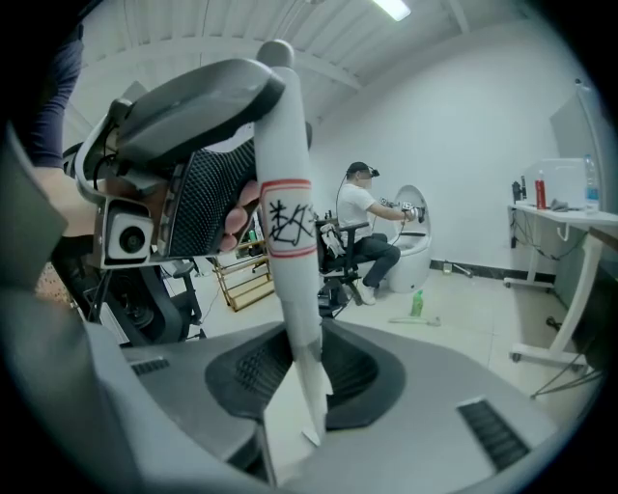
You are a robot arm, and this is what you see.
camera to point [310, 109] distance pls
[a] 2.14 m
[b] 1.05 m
a
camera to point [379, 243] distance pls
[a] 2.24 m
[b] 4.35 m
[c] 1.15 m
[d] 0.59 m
c
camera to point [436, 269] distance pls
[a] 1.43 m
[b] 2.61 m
a
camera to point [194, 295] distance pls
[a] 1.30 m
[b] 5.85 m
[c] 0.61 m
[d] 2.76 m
c
